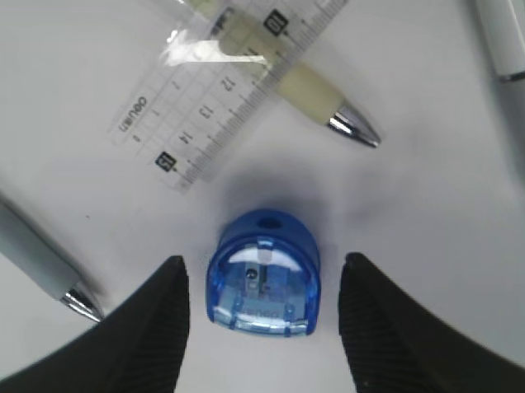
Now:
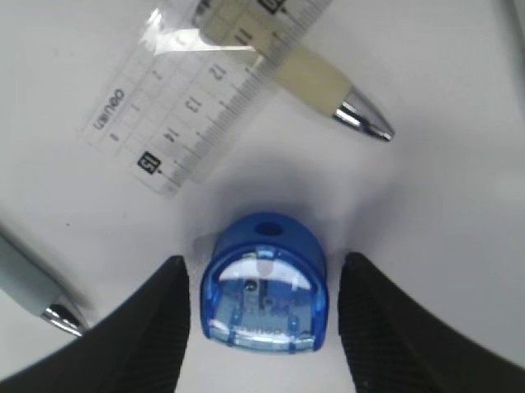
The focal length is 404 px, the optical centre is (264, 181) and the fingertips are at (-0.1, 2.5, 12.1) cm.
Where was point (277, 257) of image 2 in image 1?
[276, 247]
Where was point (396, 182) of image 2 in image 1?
[384, 183]
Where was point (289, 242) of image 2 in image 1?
[286, 235]
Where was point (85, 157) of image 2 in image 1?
[108, 157]
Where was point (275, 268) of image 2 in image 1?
[273, 256]
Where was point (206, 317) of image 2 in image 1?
[211, 303]
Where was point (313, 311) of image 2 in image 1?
[306, 298]
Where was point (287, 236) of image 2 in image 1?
[285, 229]
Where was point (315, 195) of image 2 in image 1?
[312, 194]
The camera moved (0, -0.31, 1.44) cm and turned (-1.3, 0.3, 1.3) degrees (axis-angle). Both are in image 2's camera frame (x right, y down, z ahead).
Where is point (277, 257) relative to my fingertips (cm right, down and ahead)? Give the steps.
Same point in image 1: (276, 247)
Lens distortion: small
Corrected for the turn = (276, 247) rotated by (1.3, -0.3, -1.3) degrees = (275, 237)
Shift in y = 237 - 257 = -20 px
Pixels from centre = 237 - 181 = 56 px
Depth = (focal length × move down - pixels from centre × move ahead) / shift = (404 × (-0.31) - 56 × 1.44) / (-20) = (-125.24 - 80.64) / (-20) = -205.88 / (-20) = 10.3 cm
Right of the camera = (x - centre x) × depth / focal length = (277 - 264) × 10.3 / 404 = 0.3 cm
Down from the camera = (y - centre y) × depth / focal length = (257 - 181) × 10.3 / 404 = 1.9 cm
Offset = (right, down, depth) - fingertips = (0.3, 1.9, 10.3) - (-0.1, 2.5, 12.1) = (0.4, -0.6, -1.8) cm
Between the fingers? maybe
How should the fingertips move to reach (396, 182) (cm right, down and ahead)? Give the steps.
Same point in image 1: (384, 183)
Lens distortion: small
Corrected for the turn = (384, 183) rotated by (1.3, -0.3, -1.3) degrees = (382, 171)
Shift in x = 382 - 396 = -14 px
Pixels from centre = 382 - 264 = 118 px
Depth = (focal length × move right - pixels from centre × move ahead) / shift = (404 × 0 - 118 × 1.44) / (-14) = (0 - 169.92) / (-14) = -169.92 / (-14) = 12.1 cm
Right of the camera = (x - centre x) × depth / focal length = (396 - 264) × 12.1 / 404 = 4.0 cm
Down from the camera = (y - centre y) × depth / focal length = (182 - 181) × 12.1 / 404 = 0.0 cm
Offset = (right, down, depth) - fingertips = (4.0, 0.0, 12.1) - (-0.1, 2.5, 12.1) = (4.1, -2.5, 0.0) cm
Between the fingers? no
